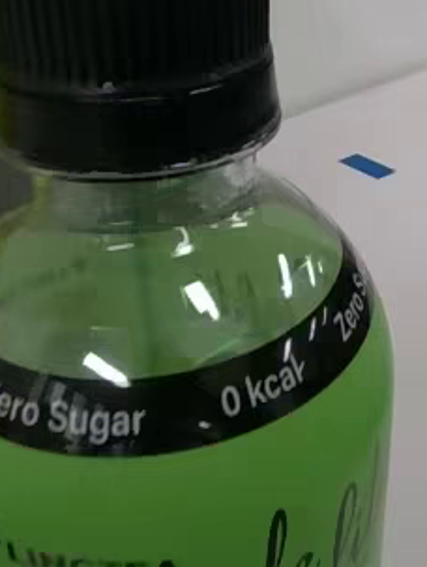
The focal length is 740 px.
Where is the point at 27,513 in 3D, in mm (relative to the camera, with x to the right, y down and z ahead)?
(-19, 23, 81)

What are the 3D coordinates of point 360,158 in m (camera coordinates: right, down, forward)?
(0.103, -0.088, 0.506)

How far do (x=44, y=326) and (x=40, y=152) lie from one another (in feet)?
0.062

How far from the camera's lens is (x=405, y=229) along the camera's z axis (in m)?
0.423

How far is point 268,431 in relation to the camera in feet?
0.265

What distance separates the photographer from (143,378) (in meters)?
0.079

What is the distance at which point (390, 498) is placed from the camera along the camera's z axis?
26.9cm

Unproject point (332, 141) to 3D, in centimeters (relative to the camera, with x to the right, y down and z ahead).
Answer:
(8.8, -10.6, 53.4)

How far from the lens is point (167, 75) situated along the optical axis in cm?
7.2

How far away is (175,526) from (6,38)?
0.173 ft

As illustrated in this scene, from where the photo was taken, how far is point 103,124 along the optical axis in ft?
0.243

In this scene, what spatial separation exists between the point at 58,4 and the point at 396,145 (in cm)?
48.1

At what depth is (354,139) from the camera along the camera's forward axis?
53.5 centimetres

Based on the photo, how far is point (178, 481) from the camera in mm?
78

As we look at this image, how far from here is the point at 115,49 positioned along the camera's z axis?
70 millimetres

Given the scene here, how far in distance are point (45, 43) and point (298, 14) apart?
0.506 m

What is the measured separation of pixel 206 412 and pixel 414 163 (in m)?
0.450

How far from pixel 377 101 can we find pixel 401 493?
0.401 m

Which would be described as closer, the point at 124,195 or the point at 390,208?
the point at 124,195
